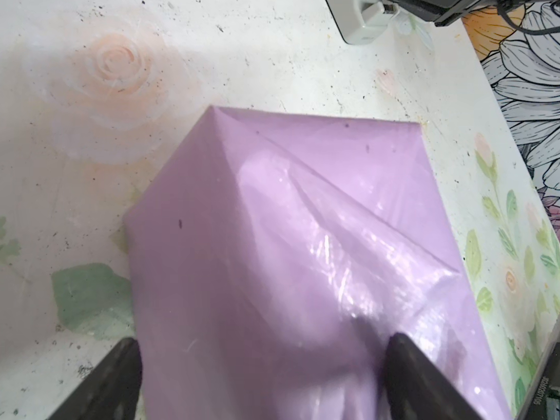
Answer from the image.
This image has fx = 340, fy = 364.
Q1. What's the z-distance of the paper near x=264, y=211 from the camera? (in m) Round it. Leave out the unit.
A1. 0.09

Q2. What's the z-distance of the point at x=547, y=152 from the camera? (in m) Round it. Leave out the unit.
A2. 0.59

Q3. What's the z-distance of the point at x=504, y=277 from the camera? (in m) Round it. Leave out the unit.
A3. 0.43

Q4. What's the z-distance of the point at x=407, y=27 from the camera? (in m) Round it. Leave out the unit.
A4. 0.43

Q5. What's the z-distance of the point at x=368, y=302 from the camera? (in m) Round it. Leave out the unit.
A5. 0.10

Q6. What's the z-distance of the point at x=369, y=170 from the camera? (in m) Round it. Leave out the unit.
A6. 0.11

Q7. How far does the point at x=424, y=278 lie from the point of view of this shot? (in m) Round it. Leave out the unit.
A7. 0.11

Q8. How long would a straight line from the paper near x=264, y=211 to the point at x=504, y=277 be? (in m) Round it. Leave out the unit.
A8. 0.44

